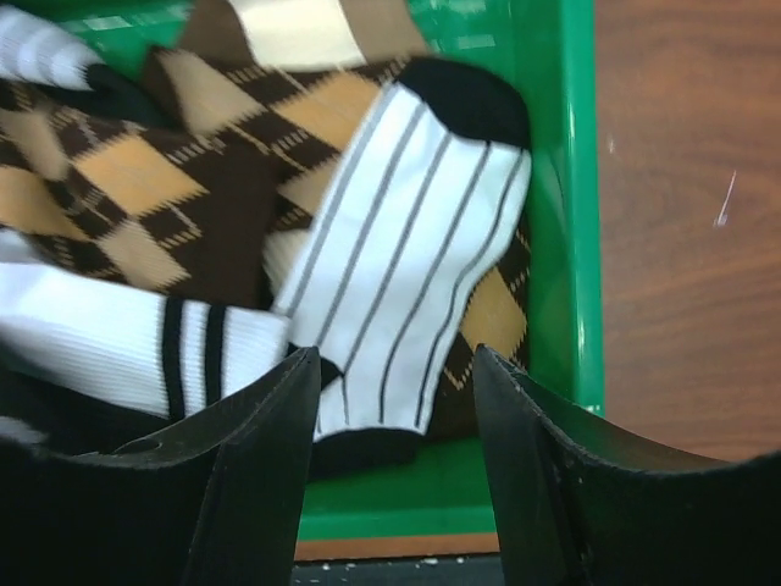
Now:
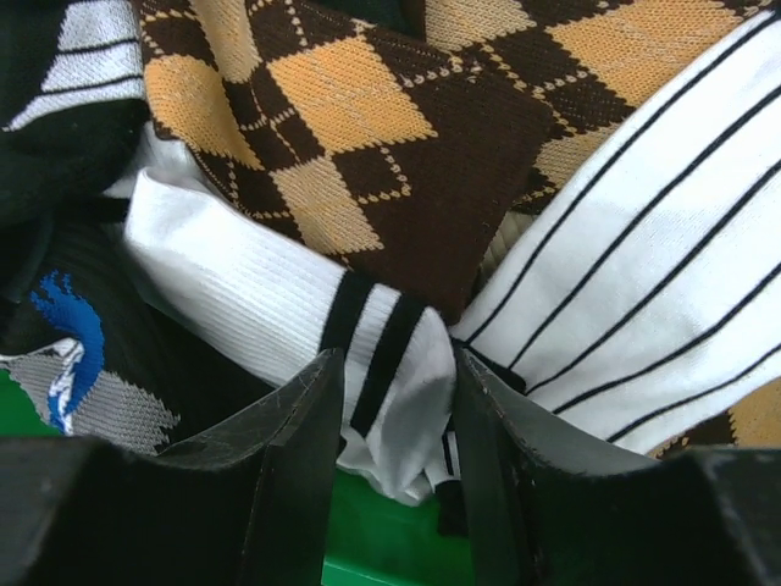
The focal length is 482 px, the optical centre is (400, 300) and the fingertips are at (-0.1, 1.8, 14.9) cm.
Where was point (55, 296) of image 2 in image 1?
out of view
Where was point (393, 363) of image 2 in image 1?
[217, 360]
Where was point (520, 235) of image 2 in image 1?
[295, 250]
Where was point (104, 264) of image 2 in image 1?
out of view
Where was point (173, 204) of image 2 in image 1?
[14, 277]
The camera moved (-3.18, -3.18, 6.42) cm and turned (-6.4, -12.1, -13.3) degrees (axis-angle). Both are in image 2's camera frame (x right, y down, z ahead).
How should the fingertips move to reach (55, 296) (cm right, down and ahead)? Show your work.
Same point in image 1: out of view, so can't triangulate
Estimated depth ≈ 14.5 cm
Right of the camera = (x − centre x) × depth / focal length = (55 − 400) × 14.5 / 482 = -10.4 cm
Down from the camera = (y − centre y) × depth / focal length = (296 − 300) × 14.5 / 482 = -0.1 cm
From the fingertips = (right, down, depth) − fingertips = (-10.4, -0.1, 14.5) − (-0.1, 1.8, 14.9) = (-10.3, -1.9, -0.4) cm
Would closing now pinch that exact spot? no
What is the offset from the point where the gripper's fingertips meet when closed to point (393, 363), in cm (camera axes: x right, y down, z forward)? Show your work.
Same point in image 1: (217, 360)
Lens distortion: small
Corrected for the turn = (217, 360) rotated by (6.4, 12.1, 13.3) degrees = (324, 275)
Shift in y = 275 − 363 = -88 px
Pixels from centre = 275 − 300 = -25 px
Depth = (focal length × move down − pixels from centre × move ahead) / shift = (482 × (-3.18) − (-25) × 6.42) / (-88) = (-1532.76 − (-160.5)) / (-88) = -1372.26 / (-88) = 15.6 cm
Right of the camera = (x − centre x) × depth / focal length = (393 − 400) × 15.6 / 482 = -0.2 cm
Down from the camera = (y − centre y) × depth / focal length = (363 − 300) × 15.6 / 482 = 2.0 cm
From the fingertips = (right, down, depth) − fingertips = (-0.2, 2.0, 15.6) − (-0.1, 1.8, 14.9) = (-0.1, 0.2, 0.7) cm
Would closing now pinch that exact spot? yes
